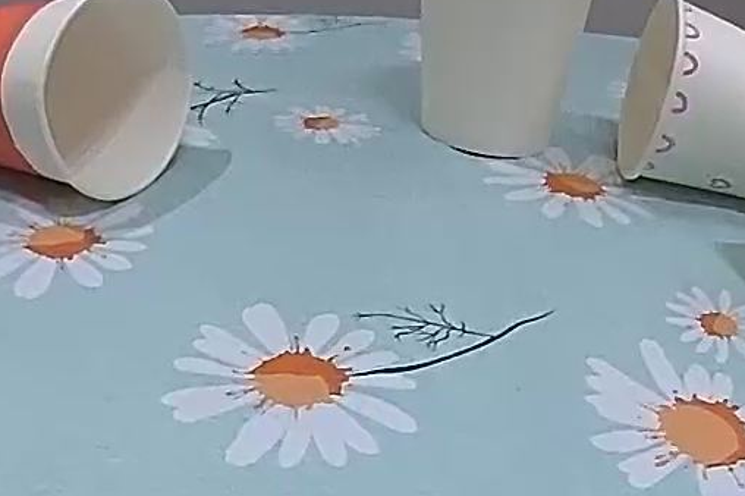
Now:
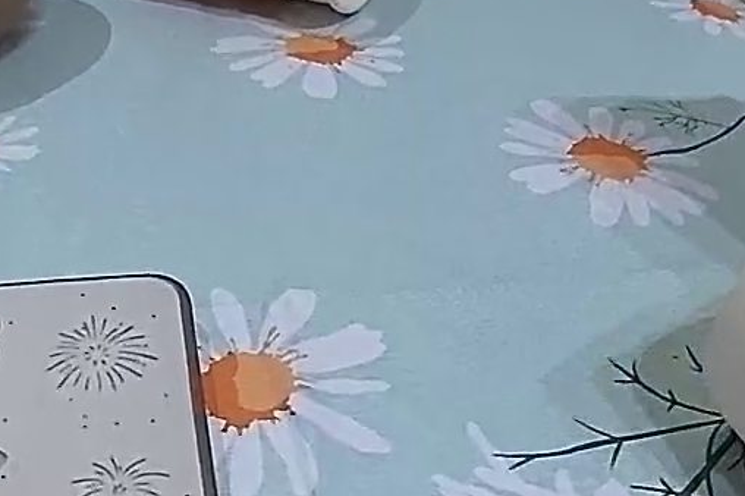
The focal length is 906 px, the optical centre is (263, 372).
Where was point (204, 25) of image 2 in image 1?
out of view
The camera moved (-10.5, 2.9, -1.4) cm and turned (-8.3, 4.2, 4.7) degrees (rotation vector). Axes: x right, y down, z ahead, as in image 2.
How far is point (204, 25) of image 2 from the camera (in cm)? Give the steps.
Same point in image 1: out of view, so can't triangulate
Depth by eye: about 28.7 cm
